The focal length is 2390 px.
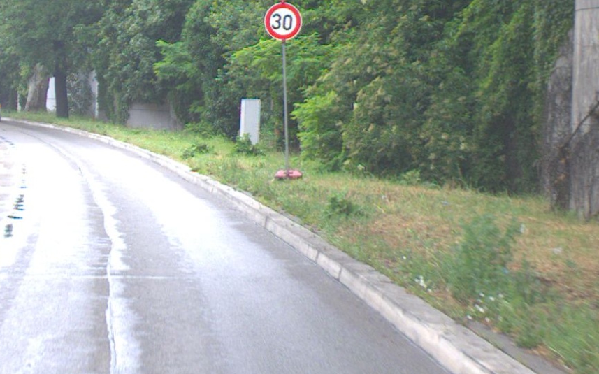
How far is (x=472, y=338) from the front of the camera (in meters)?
14.2

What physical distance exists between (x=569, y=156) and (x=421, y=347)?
856 inches

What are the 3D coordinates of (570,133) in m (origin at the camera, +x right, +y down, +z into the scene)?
(4.12, -0.81, 36.61)

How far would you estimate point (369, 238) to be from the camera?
23983 mm

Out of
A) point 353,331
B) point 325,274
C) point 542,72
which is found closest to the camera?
point 353,331

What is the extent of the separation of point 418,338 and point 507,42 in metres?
25.6

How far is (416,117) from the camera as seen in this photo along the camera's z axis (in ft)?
137

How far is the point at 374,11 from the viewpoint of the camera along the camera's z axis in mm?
44384

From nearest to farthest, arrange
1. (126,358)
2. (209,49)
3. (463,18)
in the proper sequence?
1. (126,358)
2. (463,18)
3. (209,49)

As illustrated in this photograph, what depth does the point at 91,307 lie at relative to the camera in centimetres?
1740

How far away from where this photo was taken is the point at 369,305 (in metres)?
18.0

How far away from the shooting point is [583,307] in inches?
597

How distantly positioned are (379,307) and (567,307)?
3.18 m

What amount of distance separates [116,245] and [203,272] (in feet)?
11.9

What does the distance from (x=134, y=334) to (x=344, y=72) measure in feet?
99.5

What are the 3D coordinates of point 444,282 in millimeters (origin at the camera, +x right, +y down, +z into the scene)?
(1073, 705, 17901)

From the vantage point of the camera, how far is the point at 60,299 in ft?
59.3

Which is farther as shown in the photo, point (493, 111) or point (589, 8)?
point (493, 111)

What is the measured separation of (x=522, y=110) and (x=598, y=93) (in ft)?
26.4

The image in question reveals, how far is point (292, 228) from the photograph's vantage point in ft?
88.7

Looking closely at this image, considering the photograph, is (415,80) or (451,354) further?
(415,80)

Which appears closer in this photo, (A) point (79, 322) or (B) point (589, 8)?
(A) point (79, 322)

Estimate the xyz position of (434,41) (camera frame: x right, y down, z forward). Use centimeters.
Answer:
(240, -257, 4269)
